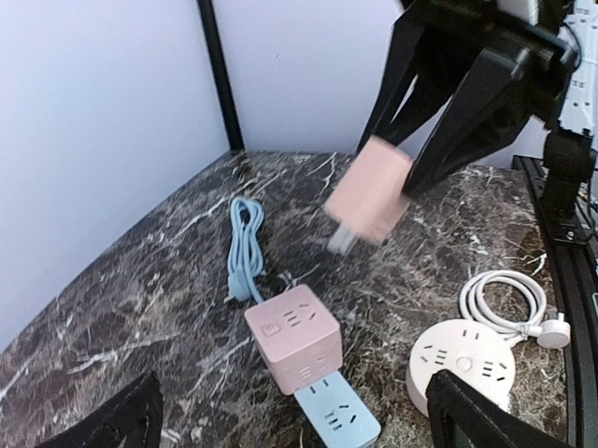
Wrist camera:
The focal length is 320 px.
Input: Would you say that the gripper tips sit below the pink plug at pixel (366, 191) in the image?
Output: yes
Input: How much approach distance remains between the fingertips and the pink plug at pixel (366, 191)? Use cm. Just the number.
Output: 7.4
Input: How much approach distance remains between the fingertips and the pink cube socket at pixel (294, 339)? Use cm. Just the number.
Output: 11.0
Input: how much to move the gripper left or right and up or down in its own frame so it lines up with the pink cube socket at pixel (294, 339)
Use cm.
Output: 0.1 left and 8.2 down
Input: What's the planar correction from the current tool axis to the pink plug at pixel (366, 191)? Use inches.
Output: 1.2 right and 1.7 up
